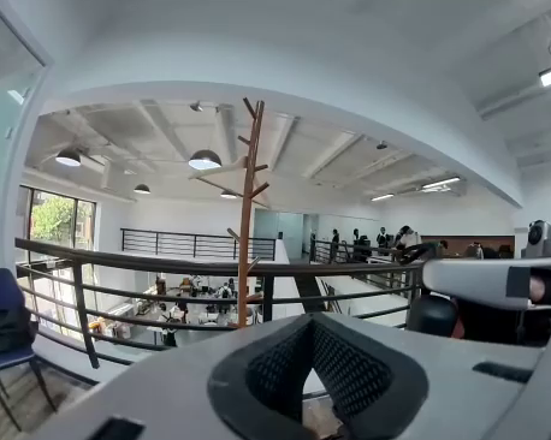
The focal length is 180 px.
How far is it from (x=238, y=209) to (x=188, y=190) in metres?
1.919

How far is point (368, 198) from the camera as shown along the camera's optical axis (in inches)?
252.09

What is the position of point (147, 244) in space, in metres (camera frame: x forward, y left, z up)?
(6.330, 4.869, -0.888)

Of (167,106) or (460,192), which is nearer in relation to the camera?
(167,106)

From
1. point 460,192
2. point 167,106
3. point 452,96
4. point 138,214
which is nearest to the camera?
point 452,96

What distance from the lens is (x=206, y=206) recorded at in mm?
6631

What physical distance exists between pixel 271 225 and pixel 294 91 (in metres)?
5.723

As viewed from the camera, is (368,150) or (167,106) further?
(368,150)

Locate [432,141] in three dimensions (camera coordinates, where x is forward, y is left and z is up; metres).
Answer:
(1.408, -1.624, 0.870)

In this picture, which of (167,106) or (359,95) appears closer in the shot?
(359,95)

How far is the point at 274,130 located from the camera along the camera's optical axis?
4254 mm

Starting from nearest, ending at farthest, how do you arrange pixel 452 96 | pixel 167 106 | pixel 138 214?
1. pixel 452 96
2. pixel 167 106
3. pixel 138 214

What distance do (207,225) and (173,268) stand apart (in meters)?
5.846

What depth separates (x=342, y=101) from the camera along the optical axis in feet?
4.084

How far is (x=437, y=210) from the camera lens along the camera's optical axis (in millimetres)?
4592

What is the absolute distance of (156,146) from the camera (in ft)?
14.639

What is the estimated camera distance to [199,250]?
21.446ft

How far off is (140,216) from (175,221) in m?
1.429

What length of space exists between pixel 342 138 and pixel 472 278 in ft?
15.435

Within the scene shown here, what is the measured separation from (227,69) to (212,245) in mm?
6150

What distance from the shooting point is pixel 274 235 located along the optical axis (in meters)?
6.781

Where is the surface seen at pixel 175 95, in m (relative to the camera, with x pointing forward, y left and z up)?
(1.212, 0.811, 0.959)

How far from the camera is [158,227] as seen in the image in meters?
6.360
